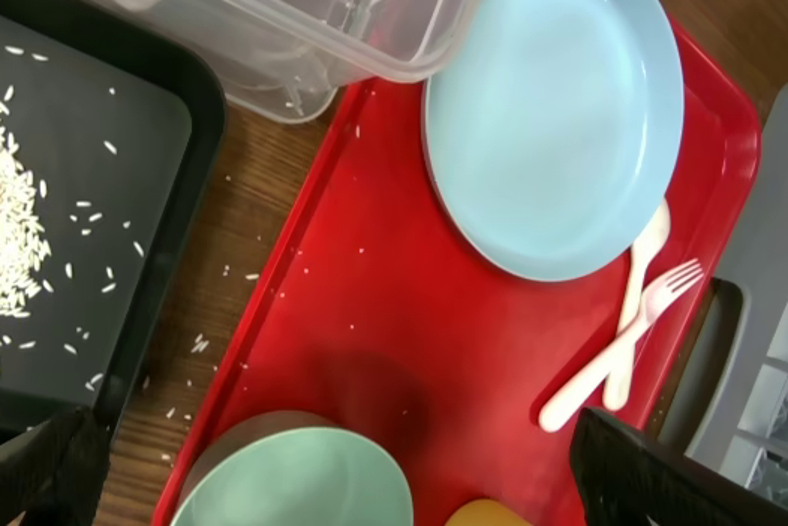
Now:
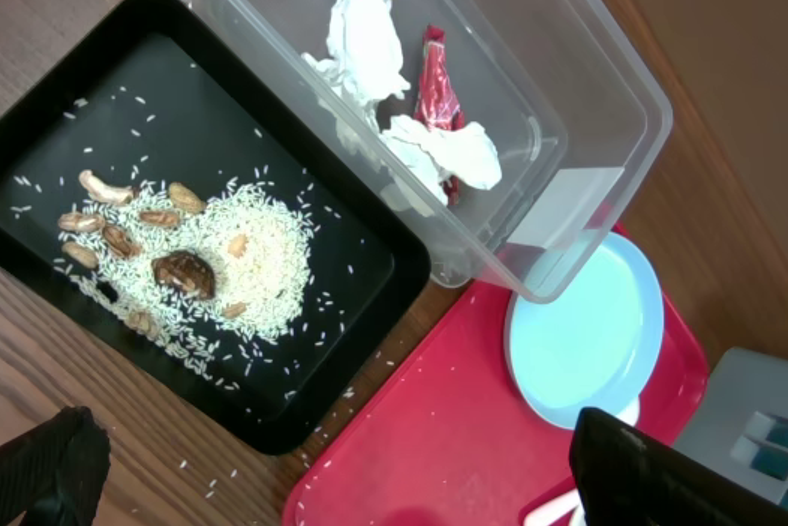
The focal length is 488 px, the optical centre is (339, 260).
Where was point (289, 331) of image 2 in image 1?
[43, 287]
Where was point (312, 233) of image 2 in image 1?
[2, 104]
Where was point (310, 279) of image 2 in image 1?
[40, 188]
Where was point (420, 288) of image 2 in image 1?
[218, 136]
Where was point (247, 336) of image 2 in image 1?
out of view
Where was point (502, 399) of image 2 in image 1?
[457, 264]
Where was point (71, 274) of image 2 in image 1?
out of view
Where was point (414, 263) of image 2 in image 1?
[204, 95]
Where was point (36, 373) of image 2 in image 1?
out of view
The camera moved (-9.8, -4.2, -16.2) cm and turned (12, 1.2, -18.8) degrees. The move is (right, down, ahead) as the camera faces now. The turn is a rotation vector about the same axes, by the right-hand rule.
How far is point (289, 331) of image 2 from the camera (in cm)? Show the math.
Same point in image 1: (43, 287)
Lens distortion: small
Without the rotation = (43, 287) rotated by (-12, -1.2, 18.8) degrees = (16, 288)
Parallax in x = 16 - 289 = -273 px
Pixels from centre = 16 - 339 = -323 px
Depth = (focal length · move right - pixels from centre · move ahead) / parallax = (488 · (-9.8) - (-323) · (-16.2)) / (-273) = (-4782.4 - 5232.6) / (-273) = -10015 / (-273) = 36.7 cm
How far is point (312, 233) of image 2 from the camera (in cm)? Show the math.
Same point in image 1: (2, 104)
Lens distortion: small
Without the rotation = (2, 104) rotated by (-12, -1.2, 18.8) degrees = (58, 113)
Parallax in x = 58 - 312 = -254 px
Pixels from centre = 58 - 339 = -281 px
Depth = (focal length · move right - pixels from centre · move ahead) / parallax = (488 · (-9.8) - (-281) · (-16.2)) / (-254) = (-4782.4 - 4552.2) / (-254) = -9334.6 / (-254) = 36.8 cm
